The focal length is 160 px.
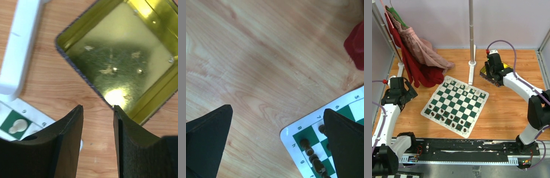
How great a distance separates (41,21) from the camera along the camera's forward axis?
0.265 metres

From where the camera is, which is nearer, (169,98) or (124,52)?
(169,98)

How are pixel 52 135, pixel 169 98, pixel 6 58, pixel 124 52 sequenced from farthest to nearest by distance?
1. pixel 124 52
2. pixel 6 58
3. pixel 169 98
4. pixel 52 135

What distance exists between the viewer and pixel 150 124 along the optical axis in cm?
27.5

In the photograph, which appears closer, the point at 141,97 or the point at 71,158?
the point at 71,158

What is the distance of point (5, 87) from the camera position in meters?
0.244

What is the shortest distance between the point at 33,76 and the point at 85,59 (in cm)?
8.9

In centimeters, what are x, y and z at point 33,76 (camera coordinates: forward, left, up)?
(26.8, 8.8, 2.0)

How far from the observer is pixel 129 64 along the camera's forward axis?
10.53 inches

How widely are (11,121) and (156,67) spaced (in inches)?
10.16

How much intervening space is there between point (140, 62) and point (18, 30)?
0.649 ft

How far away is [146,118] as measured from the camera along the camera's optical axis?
0.738 ft

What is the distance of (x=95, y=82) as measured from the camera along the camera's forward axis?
26.7 cm

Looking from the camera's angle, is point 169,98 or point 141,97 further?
point 141,97

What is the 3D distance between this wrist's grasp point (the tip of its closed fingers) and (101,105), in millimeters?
124

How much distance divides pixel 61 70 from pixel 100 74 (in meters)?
0.065

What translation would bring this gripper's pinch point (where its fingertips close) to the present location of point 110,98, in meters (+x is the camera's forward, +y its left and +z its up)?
(0.120, -0.028, 0.002)

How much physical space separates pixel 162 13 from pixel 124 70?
111 mm

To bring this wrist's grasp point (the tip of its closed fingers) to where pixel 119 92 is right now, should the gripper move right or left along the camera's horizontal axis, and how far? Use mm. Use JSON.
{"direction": "right", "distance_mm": 44}

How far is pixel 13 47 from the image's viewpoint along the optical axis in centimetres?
24.6

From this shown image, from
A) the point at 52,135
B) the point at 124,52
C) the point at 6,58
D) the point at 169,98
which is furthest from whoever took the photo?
the point at 124,52

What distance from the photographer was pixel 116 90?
0.269 metres

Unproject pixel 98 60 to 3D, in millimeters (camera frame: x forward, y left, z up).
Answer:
(266, -17, 47)

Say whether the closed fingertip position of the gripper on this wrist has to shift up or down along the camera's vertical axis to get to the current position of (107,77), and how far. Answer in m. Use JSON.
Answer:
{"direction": "up", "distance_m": 0.038}

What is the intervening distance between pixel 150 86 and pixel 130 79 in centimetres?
3.9

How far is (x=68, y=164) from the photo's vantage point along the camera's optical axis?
0.090 meters

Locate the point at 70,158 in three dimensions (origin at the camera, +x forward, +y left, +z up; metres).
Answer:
(0.094, 0.010, -0.040)
